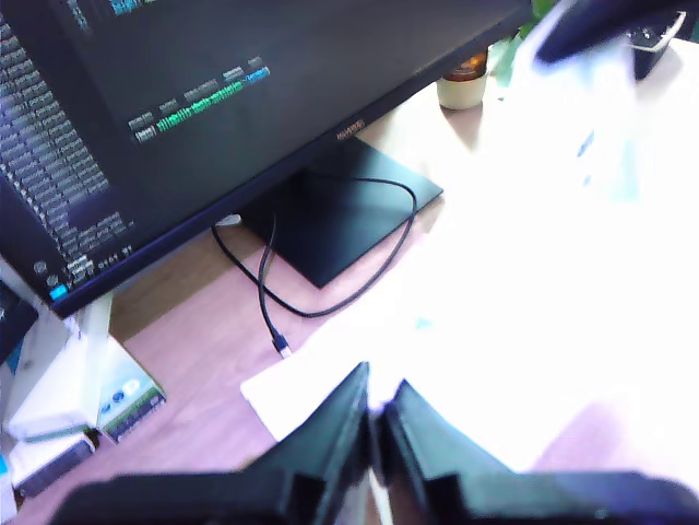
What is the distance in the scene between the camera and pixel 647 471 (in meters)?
0.34

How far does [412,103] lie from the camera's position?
0.66 metres

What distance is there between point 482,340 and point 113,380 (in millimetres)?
301

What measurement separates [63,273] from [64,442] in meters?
0.13

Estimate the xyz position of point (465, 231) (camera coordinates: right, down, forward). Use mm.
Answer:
(111, -38, 503)

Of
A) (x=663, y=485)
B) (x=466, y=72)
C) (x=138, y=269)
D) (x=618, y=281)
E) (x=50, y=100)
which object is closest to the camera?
(x=663, y=485)

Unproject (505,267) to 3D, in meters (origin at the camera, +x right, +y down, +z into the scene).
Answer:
(0.140, -0.001, 0.467)

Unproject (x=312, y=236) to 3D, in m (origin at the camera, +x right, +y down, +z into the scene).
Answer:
(-0.046, -0.033, 0.510)

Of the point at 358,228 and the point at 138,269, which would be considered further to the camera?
the point at 358,228

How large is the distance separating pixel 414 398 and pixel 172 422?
351 mm

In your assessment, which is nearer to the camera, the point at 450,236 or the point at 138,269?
the point at 138,269

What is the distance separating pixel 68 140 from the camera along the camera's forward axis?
29.1cm

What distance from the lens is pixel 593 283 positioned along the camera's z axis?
17.47 inches

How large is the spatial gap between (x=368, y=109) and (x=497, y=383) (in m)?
0.26

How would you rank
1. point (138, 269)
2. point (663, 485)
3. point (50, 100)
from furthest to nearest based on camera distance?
1. point (138, 269)
2. point (50, 100)
3. point (663, 485)

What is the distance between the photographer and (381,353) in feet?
1.38

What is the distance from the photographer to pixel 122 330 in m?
0.47

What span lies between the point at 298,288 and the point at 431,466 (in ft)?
1.33

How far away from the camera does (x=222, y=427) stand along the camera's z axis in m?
0.40

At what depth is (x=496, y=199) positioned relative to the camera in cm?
52.8

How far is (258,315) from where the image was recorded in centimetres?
46.2

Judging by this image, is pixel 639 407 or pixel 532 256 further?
pixel 532 256

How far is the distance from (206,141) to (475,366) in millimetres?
271
